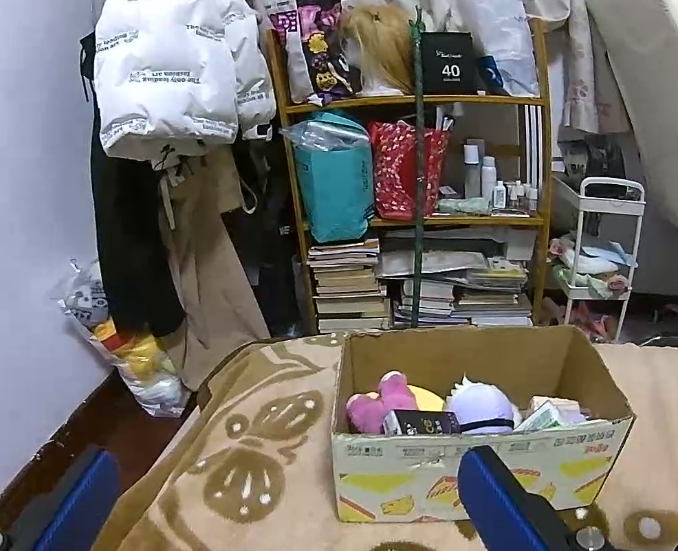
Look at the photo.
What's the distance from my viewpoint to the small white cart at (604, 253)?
38.6 inches
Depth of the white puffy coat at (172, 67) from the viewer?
26.6 inches
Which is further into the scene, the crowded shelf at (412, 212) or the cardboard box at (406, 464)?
the crowded shelf
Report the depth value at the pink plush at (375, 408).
13.7 inches
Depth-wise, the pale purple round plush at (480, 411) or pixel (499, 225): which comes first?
the pale purple round plush at (480, 411)
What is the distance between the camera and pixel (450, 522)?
12.2 inches
